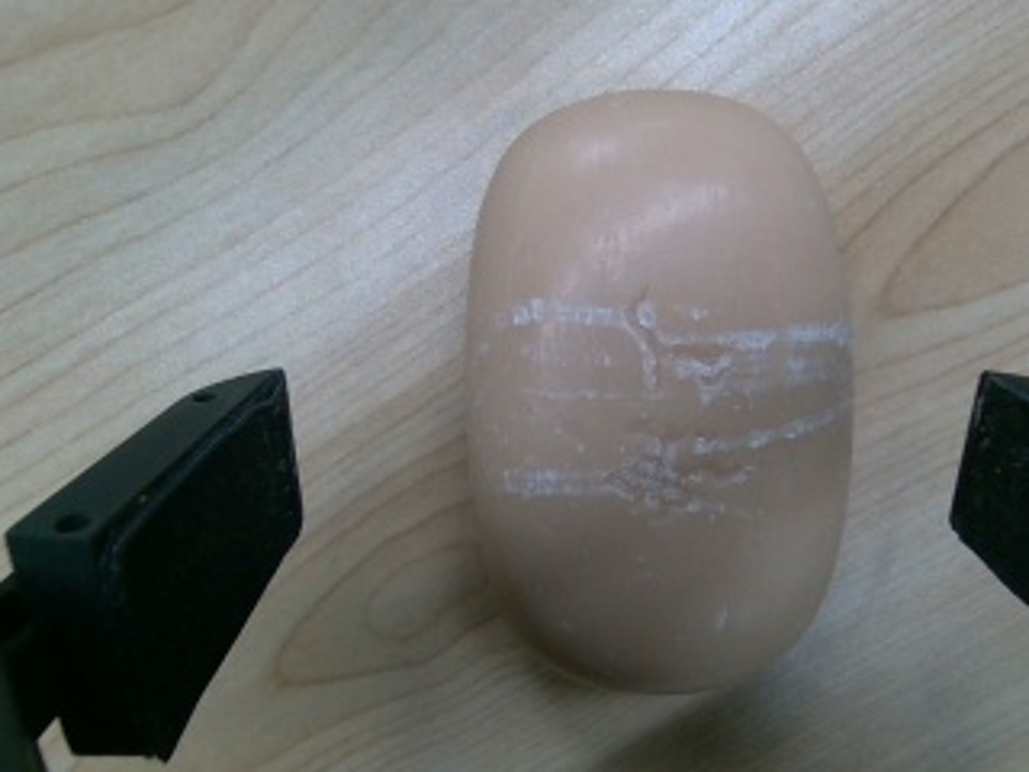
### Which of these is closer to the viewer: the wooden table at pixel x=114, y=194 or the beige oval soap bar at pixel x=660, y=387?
the beige oval soap bar

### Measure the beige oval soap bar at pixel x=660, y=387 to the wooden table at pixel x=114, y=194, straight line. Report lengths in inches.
4.0 in

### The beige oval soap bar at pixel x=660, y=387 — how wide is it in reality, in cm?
5.6 cm

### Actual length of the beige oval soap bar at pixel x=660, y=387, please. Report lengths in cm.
9.0 cm

